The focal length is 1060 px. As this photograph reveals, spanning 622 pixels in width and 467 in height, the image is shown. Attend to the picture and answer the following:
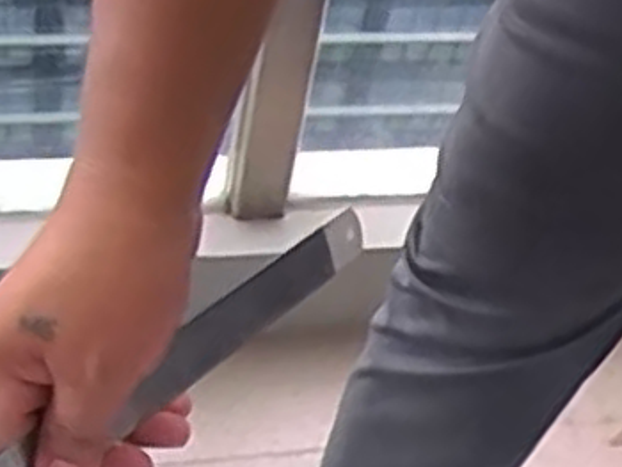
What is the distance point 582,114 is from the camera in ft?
1.673

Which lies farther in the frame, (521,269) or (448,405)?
(448,405)

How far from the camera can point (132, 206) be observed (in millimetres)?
376

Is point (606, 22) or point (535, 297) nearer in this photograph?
point (606, 22)

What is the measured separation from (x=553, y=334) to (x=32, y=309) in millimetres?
314

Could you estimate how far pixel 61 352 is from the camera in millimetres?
367

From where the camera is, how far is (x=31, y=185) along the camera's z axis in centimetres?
119.3

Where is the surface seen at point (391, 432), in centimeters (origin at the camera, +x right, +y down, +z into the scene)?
(4.8, 11.9, 63.8)

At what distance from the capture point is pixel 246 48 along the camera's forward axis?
0.405m

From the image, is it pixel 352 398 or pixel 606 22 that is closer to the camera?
pixel 606 22

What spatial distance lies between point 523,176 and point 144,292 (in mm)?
228

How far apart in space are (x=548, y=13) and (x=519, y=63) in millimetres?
25

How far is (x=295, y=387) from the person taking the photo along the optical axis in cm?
101.1

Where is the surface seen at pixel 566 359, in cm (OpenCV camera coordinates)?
(14.5, 7.3, 62.3)

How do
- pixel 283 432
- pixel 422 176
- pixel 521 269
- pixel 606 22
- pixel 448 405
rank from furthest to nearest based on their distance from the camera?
1. pixel 422 176
2. pixel 283 432
3. pixel 448 405
4. pixel 521 269
5. pixel 606 22

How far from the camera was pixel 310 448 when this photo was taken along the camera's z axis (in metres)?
0.976

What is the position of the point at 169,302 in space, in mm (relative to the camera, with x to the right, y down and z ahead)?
(-52, 25, 386)

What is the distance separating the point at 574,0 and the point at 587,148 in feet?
0.224

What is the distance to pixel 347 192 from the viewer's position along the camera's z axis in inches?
42.74

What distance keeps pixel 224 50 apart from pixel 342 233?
6.51 inches

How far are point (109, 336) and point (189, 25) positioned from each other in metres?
0.115

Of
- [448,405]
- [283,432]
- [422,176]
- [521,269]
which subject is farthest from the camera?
[422,176]

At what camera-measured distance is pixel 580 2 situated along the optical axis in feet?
1.632
